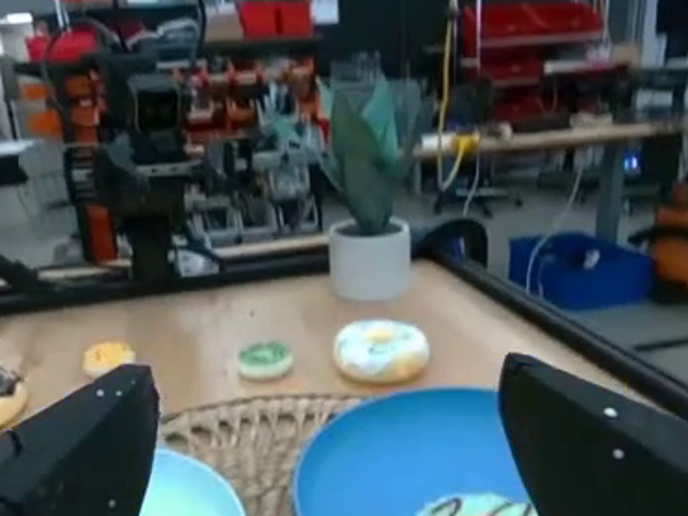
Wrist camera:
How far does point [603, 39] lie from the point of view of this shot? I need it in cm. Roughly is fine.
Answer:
approx. 382 centimeters
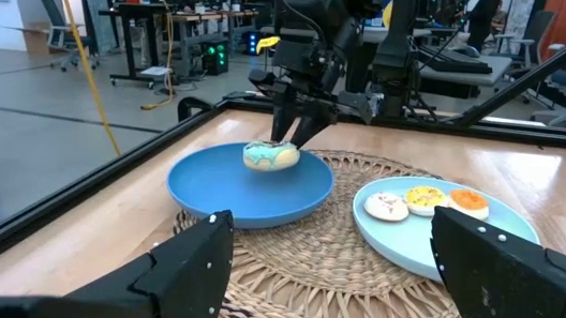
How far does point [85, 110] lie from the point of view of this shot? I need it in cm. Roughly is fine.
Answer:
approx. 340 centimeters
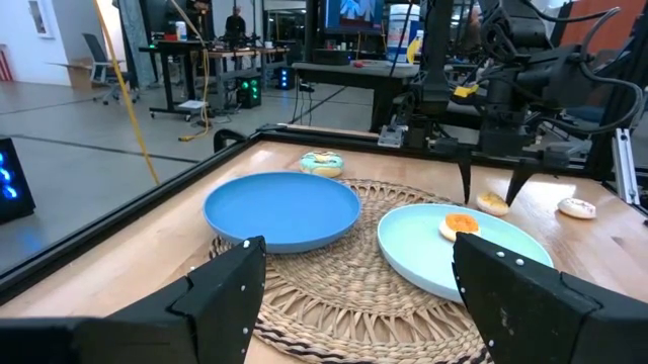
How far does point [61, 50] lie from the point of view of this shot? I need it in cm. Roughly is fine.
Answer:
approx. 471 centimeters
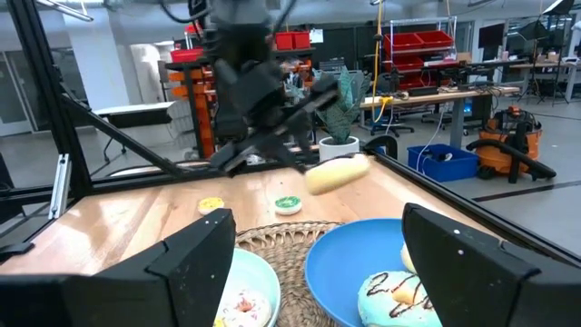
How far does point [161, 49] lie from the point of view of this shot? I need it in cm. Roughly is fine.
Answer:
approx. 443 centimeters
